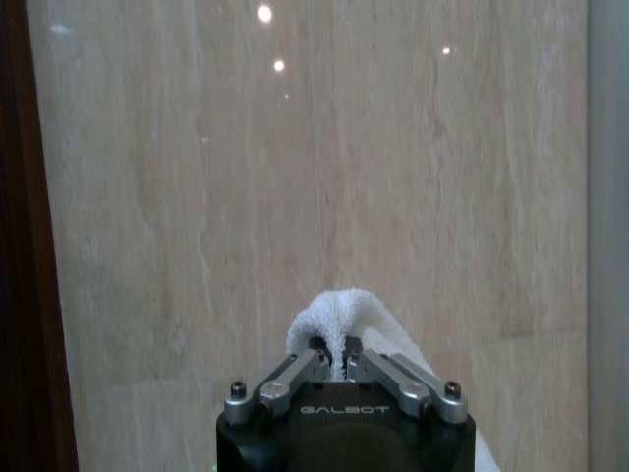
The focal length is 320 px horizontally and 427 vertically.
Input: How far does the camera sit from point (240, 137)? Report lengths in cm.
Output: It's roughly 28.6cm from the lens.
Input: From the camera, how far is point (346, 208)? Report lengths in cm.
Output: About 29.4cm from the camera.
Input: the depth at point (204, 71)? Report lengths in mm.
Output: About 282mm from the camera.
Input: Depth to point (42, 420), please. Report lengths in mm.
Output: Close to 271mm.
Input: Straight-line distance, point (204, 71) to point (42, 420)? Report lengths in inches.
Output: approx 10.4in
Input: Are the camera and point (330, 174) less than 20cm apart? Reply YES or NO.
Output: NO
